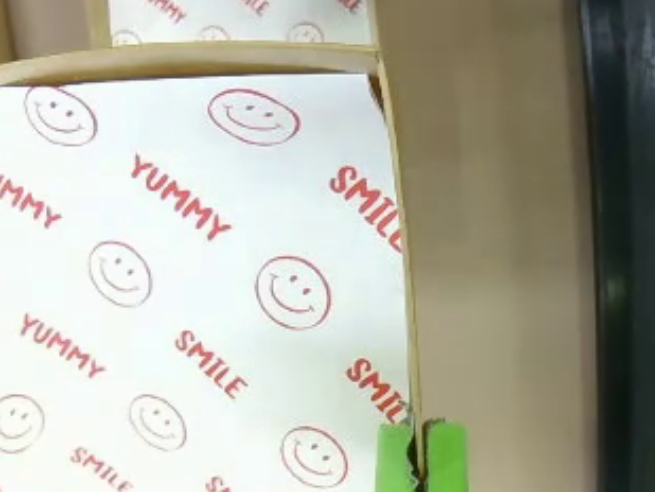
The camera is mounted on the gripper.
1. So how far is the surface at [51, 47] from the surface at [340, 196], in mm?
288 millimetres
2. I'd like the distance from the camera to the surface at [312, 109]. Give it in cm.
14.0 centimetres
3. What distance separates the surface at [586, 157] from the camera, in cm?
32.1 centimetres
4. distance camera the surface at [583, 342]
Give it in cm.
34.8 centimetres
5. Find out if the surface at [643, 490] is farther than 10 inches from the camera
yep
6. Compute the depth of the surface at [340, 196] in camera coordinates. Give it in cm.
14.6 centimetres
